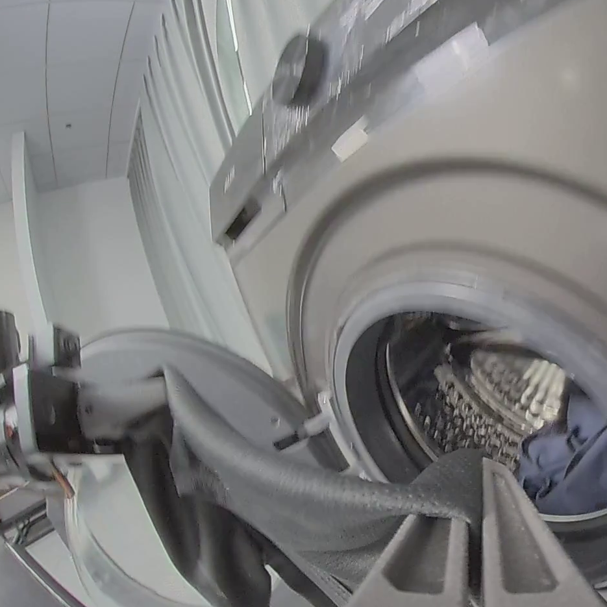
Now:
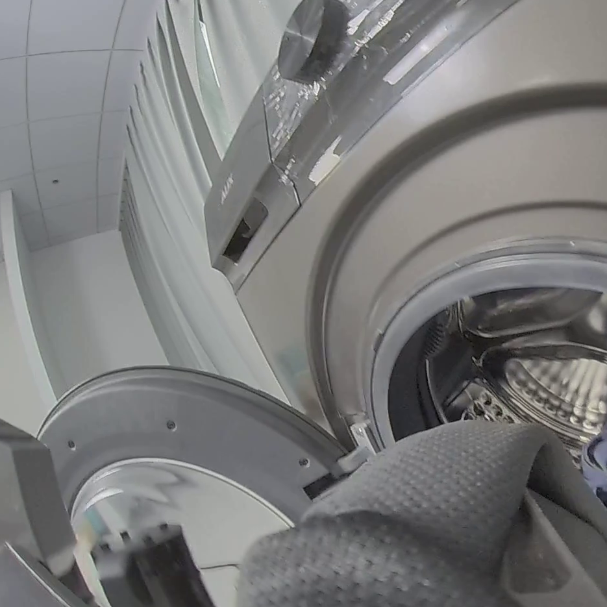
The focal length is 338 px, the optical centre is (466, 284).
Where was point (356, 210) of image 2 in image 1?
[328, 222]
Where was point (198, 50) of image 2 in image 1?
[219, 13]
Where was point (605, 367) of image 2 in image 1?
[561, 370]
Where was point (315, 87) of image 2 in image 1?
[301, 114]
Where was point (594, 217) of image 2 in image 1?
[500, 263]
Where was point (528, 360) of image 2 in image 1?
[493, 354]
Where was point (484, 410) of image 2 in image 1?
[447, 394]
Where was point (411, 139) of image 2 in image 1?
[369, 177]
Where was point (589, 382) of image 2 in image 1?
[549, 380]
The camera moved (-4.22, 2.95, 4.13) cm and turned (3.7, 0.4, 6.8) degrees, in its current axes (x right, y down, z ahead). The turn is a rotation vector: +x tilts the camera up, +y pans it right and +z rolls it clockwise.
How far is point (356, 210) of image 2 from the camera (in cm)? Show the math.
Same point in image 1: (328, 222)
Lens distortion: too large to triangulate
Depth by eye ≈ 21.2 cm
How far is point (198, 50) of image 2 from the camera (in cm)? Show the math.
Same point in image 1: (219, 13)
Lens distortion: too large to triangulate
Depth by eye ≈ 112.0 cm
